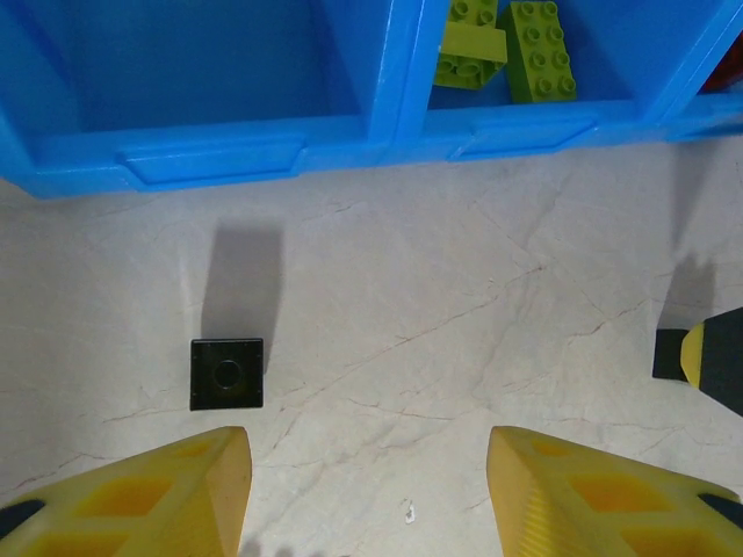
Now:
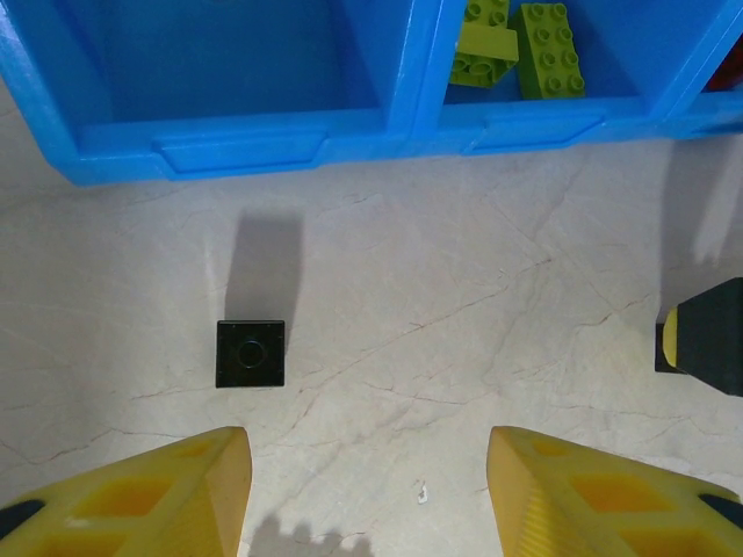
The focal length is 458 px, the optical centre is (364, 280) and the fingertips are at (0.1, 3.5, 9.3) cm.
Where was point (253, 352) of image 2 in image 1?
[230, 372]
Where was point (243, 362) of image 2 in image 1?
[219, 383]
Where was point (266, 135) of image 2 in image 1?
[239, 144]
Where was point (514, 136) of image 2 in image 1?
[503, 141]
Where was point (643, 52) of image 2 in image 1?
[637, 53]
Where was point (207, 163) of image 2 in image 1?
[178, 173]
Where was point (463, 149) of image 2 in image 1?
[450, 155]
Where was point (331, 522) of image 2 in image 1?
[315, 546]
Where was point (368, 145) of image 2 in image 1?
[350, 152]
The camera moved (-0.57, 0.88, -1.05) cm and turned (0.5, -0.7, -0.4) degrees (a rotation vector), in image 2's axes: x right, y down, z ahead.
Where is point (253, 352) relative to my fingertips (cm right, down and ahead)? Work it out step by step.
Same point in image 1: (230, 372)
Lens distortion: small
Corrected for the turn = (230, 372) rotated by (-0.5, 0.7, 0.4) degrees = (235, 375)
Disparity in y = 375 - 352 = 23 px
Pixels from centre = 375 - 280 = 95 px
Depth = (focal length * move down - pixels from centre * move ahead) / disparity = (458 * 0.88 - 95 * (-1.05)) / 23 = (403.04 - (-99.75)) / 23 = 502.79 / 23 = 21.9 cm
Right of the camera = (x - centre x) * depth / focal length = (253 - 364) * 21.9 / 458 = -5.3 cm
Down from the camera = (y - centre y) * depth / focal length = (352 - 280) * 21.9 / 458 = 3.4 cm
From the fingertips = (right, down, depth) - fingertips = (-5.3, 3.4, 21.9) - (0.1, 3.5, 9.3) = (-5.4, -0.1, 12.6) cm
Between the fingers? no
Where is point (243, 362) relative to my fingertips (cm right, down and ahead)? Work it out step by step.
Same point in image 1: (219, 383)
Lens distortion: small
Corrected for the turn = (219, 383) rotated by (-0.5, 0.7, 0.4) degrees = (224, 386)
Disparity in y = 386 - 362 = 24 px
Pixels from centre = 386 - 280 = 106 px
Depth = (focal length * move down - pixels from centre * move ahead) / disparity = (458 * 0.88 - 106 * (-1.05)) / 24 = (403.04 - (-111.3)) / 24 = 514.34 / 24 = 21.4 cm
Right of the camera = (x - centre x) * depth / focal length = (243 - 364) * 21.4 / 458 = -5.7 cm
Down from the camera = (y - centre y) * depth / focal length = (362 - 280) * 21.4 / 458 = 3.8 cm
From the fingertips = (right, down, depth) - fingertips = (-5.7, 3.8, 21.4) - (0.1, 3.5, 9.3) = (-5.8, 0.3, 12.1) cm
Between the fingers? no
